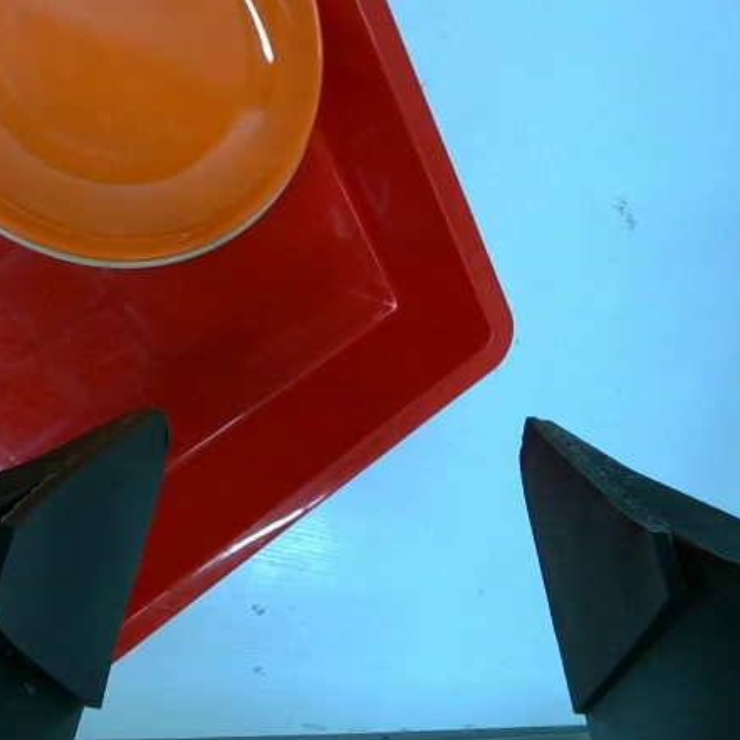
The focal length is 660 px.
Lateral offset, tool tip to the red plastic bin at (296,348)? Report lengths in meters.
left 0.031
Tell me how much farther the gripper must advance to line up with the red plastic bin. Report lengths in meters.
0.136
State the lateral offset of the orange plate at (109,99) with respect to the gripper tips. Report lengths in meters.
left 0.088
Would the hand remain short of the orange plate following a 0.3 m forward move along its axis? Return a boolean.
false
